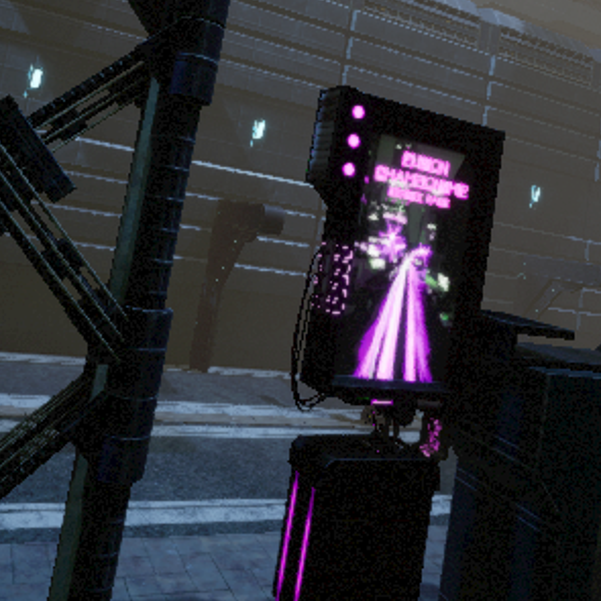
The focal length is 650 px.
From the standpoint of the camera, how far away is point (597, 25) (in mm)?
40361

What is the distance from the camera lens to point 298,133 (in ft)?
66.3

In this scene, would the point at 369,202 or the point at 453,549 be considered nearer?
the point at 369,202

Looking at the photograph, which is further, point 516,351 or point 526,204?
point 526,204

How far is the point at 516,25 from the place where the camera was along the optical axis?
943 inches

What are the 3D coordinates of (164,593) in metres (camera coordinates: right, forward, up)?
(-1.63, 8.59, -3.33)

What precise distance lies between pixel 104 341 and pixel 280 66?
16.1m

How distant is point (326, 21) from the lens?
19671 millimetres

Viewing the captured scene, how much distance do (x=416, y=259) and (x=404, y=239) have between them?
29 centimetres

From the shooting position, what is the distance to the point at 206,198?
19047mm

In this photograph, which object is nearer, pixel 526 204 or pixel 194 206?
pixel 194 206

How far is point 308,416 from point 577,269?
11.4 metres

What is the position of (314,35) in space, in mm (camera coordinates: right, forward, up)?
(471, 19582, 8479)

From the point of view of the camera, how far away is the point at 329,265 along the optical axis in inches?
280

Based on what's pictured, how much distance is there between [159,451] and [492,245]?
1579 centimetres

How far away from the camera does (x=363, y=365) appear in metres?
7.40

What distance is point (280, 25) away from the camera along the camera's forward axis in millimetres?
19014

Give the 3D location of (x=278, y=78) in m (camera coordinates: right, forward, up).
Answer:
(-0.69, 19.31, 6.94)

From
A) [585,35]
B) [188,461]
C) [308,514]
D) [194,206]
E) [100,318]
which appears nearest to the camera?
[100,318]

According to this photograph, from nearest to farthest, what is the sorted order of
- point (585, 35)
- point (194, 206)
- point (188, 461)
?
point (188, 461) → point (194, 206) → point (585, 35)

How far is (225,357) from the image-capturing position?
20495 mm

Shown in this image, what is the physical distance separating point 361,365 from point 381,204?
1756mm

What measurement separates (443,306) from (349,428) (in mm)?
9414
